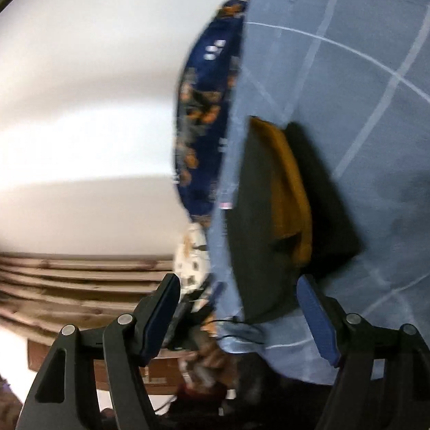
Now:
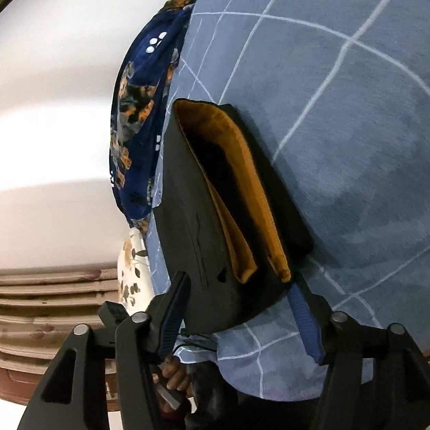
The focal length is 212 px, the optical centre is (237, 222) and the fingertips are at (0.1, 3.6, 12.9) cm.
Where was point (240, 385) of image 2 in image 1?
[286, 371]
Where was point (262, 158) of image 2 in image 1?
[319, 175]
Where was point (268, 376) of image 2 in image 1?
[314, 361]
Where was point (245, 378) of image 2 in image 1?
[292, 364]
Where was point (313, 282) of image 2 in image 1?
[361, 278]
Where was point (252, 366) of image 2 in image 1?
[300, 353]
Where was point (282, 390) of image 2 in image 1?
[326, 375]
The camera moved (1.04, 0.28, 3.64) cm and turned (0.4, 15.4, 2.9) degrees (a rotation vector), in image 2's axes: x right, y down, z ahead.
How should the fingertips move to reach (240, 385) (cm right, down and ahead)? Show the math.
Same point in image 1: (286, 371)
Lens distortion: too large to triangulate
Depth ≈ 19.0 cm
Right of the camera ≈ 0.4 cm
Down from the camera ≈ 18.8 cm
Offset = (right, down, depth) - fingertips = (0.4, 18.8, 19.0) - (0.1, 3.6, 12.9) = (0.3, 15.2, 6.1) cm
Between the fingers? no
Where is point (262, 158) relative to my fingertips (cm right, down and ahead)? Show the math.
Same point in image 1: (319, 175)
Lens distortion: too large to triangulate
Depth ≈ 16.1 cm
Right of the camera ≈ 2.0 cm
Down from the camera ≈ -5.0 cm
Offset = (right, down, depth) - fingertips = (2.0, -5.0, 16.1) - (0.1, 3.6, 12.9) = (1.9, -8.6, 3.2) cm
Between the fingers? no
